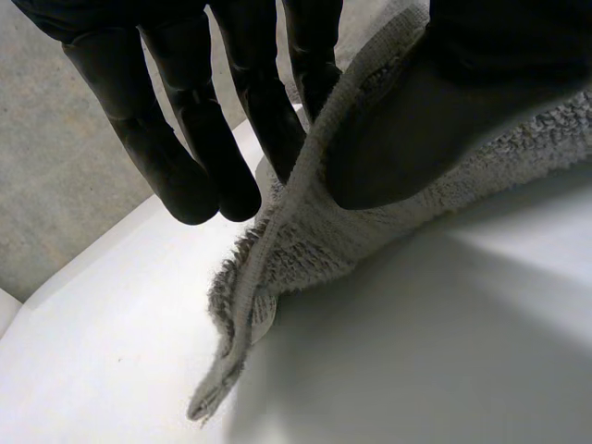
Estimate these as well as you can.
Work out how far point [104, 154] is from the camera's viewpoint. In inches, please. About 22.5 inches.
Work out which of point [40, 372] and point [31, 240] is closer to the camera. Point [40, 372].
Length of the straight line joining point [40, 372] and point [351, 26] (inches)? About 27.3 inches.
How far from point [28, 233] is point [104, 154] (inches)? About 6.7 inches.
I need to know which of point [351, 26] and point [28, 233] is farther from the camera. Point [351, 26].
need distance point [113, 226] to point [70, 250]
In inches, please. About 3.0 inches.
